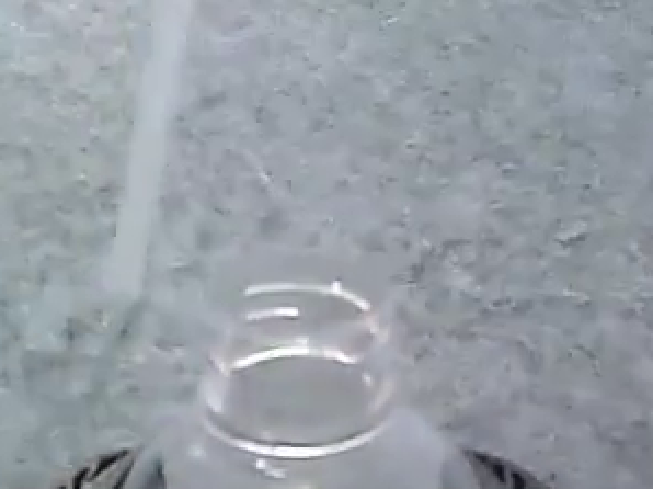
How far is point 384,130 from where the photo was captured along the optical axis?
346 mm

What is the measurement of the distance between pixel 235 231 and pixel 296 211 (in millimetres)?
22

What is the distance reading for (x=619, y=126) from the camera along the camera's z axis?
0.364 m

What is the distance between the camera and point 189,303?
0.950 ft

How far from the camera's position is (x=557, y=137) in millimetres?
356

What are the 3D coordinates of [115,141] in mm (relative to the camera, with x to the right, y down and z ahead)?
(-69, -33, 323)

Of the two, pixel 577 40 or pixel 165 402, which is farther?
pixel 577 40

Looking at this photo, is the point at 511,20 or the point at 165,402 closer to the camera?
the point at 165,402

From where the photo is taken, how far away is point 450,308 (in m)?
0.303

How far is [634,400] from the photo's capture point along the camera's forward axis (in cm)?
28.9

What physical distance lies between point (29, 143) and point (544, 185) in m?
0.172

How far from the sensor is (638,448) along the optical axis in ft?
0.920

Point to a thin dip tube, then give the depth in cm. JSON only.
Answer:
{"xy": [167, 12], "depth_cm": 36.4}

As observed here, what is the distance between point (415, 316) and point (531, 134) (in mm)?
96

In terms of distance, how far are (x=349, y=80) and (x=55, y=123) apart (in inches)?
4.10

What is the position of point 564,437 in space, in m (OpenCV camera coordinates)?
(0.068, 0.055, 0.280)

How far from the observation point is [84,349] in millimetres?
277
